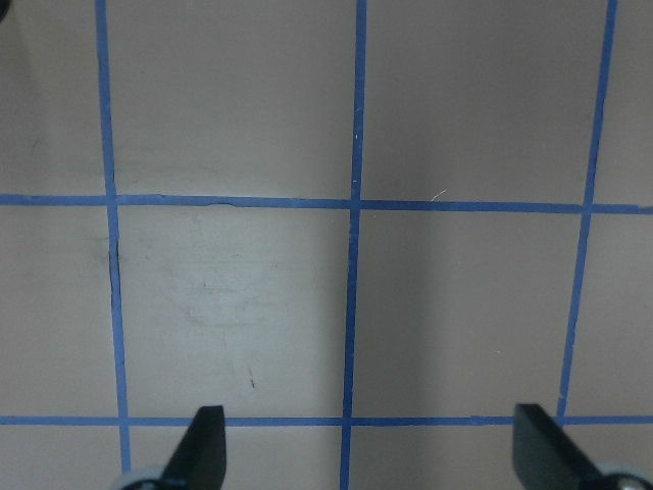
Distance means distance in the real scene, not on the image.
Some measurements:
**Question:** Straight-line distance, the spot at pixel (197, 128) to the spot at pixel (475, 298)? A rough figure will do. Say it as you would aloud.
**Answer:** thirty-three centimetres

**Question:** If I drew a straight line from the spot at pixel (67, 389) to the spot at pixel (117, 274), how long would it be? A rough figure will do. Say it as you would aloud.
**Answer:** fourteen centimetres

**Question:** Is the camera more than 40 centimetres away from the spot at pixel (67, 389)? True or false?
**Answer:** true

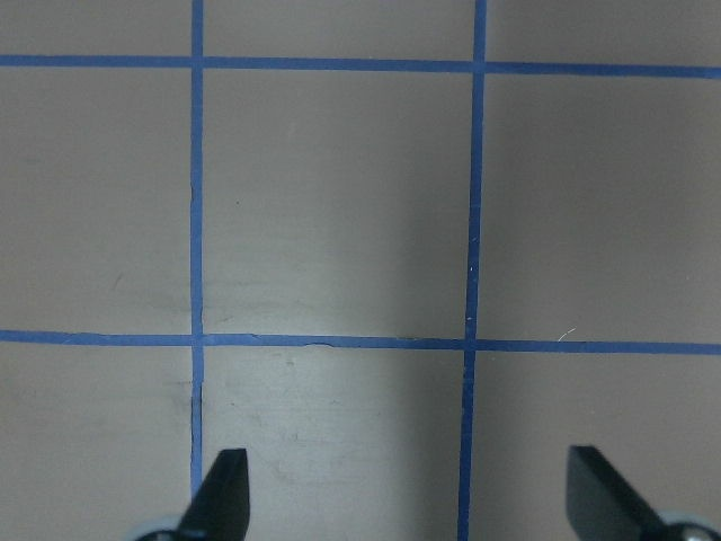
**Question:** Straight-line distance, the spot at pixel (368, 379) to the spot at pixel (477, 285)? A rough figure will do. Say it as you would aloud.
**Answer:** thirteen centimetres

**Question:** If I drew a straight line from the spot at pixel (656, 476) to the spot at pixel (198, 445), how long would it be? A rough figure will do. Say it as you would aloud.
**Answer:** forty-one centimetres

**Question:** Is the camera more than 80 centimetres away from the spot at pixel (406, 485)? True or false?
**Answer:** false

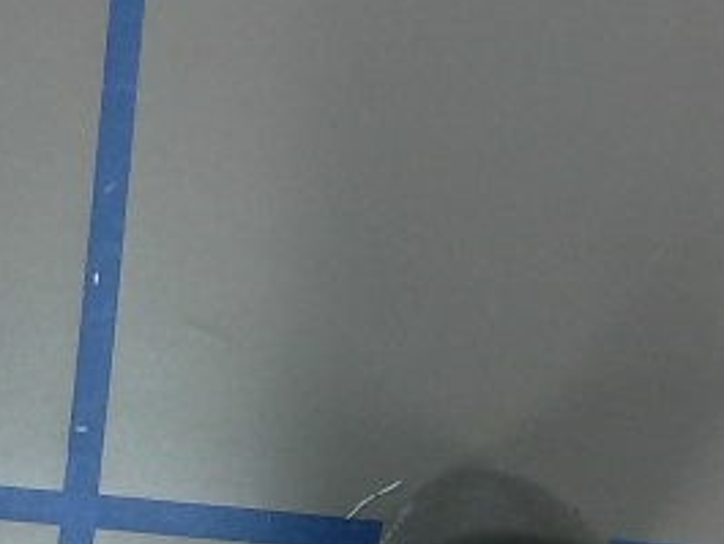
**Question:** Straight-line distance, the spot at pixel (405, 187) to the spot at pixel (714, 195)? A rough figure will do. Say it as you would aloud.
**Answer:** nine centimetres

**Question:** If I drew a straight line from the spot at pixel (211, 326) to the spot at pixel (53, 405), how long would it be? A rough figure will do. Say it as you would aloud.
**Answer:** five centimetres

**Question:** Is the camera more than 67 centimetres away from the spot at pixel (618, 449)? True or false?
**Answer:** false

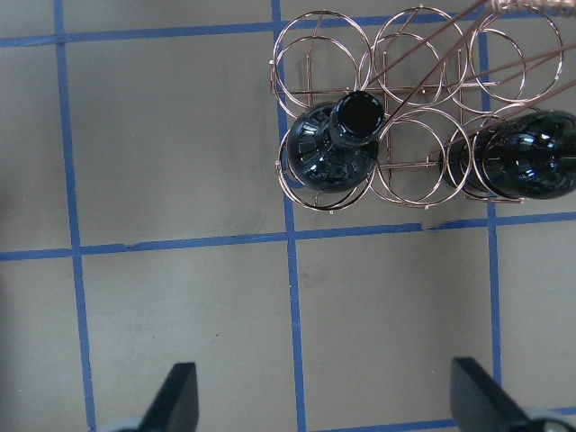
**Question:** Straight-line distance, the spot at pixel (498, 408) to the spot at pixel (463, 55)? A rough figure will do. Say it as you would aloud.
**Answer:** forty-six centimetres

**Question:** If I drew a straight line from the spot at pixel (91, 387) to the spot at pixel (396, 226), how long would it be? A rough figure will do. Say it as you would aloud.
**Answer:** forty centimetres

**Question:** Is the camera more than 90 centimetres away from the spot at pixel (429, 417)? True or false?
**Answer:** false

